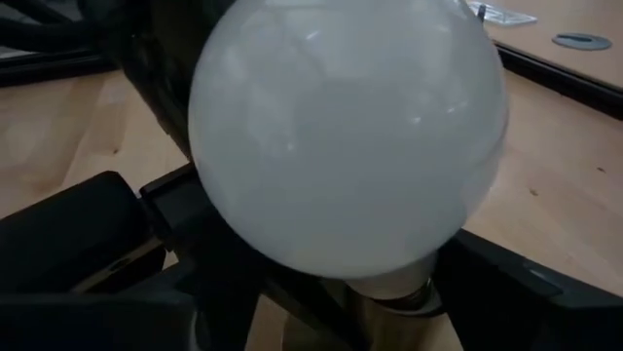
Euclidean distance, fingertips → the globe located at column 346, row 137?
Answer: 6.3 centimeters
